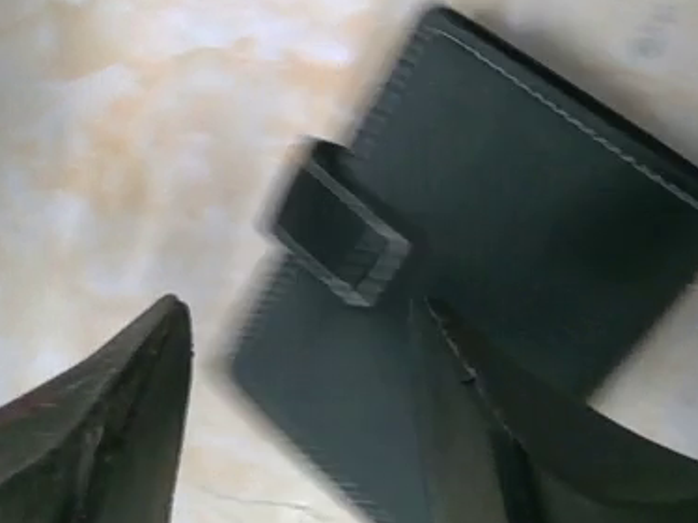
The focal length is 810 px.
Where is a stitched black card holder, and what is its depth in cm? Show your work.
Position in the image: (502, 204)
Endpoints: (310, 145), (589, 391)
Size in the image = sqrt((589 - 310)**2 + (391 - 145)**2) = 372 px
Physical size ~ 7.6 cm
Distance = focal length * physical size / size in the image = 810 * 7.6 / 372 = 16.5 cm
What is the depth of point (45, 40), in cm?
28.3
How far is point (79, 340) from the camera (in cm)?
28.6
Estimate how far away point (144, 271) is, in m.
0.260
